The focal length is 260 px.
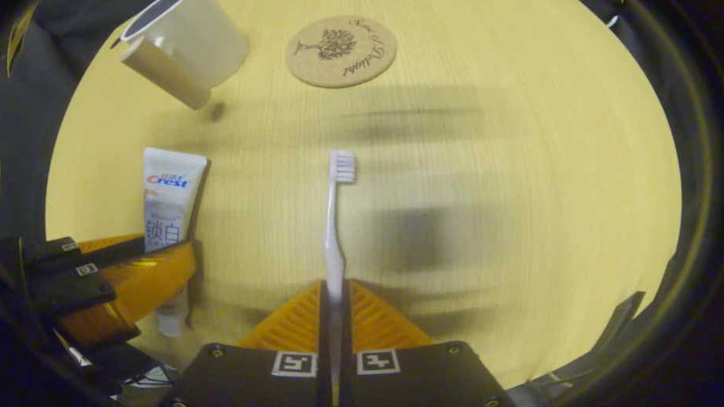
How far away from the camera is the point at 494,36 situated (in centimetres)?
16.1

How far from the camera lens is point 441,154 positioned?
6.22 inches

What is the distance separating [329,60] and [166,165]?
15.9 centimetres

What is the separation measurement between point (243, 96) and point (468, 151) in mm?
184

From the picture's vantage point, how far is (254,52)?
0.181 m

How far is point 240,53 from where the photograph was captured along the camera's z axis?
0.169 m

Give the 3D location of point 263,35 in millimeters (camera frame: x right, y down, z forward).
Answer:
(-94, -191, 183)

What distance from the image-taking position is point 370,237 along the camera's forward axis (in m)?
0.157

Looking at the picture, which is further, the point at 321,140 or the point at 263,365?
the point at 321,140

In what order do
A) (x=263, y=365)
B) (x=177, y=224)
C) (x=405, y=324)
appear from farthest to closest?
1. (x=177, y=224)
2. (x=405, y=324)
3. (x=263, y=365)

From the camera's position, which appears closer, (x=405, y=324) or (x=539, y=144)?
(x=405, y=324)

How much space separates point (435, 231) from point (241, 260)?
5.29 inches

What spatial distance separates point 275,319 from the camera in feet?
0.346

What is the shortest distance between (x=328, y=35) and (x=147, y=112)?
8.84 inches

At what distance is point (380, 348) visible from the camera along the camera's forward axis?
86mm

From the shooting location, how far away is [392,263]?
0.154 metres

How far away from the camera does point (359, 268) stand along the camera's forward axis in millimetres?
156

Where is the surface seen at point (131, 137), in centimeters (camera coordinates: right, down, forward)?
(-26.3, -8.1, 18.7)

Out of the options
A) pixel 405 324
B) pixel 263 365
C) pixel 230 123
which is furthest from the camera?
pixel 230 123

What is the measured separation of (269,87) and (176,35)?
0.314 ft

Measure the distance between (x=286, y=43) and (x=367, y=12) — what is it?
0.291 feet

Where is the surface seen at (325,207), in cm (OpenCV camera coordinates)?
(-2.3, 0.3, 16.1)

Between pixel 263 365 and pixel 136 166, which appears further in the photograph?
pixel 136 166
